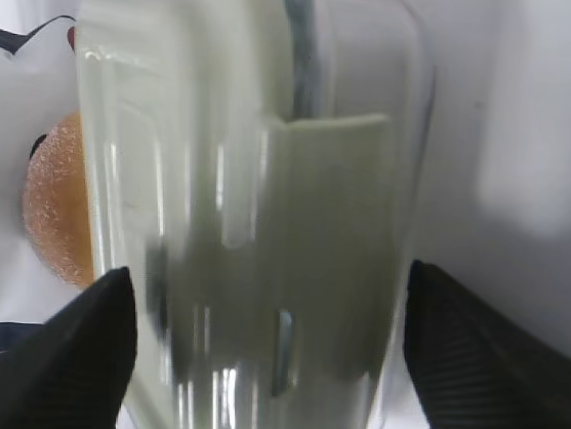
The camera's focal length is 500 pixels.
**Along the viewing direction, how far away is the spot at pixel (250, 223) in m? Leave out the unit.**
0.082

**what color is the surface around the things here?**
whitish grey

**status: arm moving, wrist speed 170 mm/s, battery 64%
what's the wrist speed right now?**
170 mm/s

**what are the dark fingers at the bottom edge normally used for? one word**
gripping

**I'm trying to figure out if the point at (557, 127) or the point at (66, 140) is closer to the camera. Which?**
point at (557, 127)

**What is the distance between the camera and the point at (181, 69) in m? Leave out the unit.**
0.083

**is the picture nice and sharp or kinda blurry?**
it's kinda blurry, especially up close.

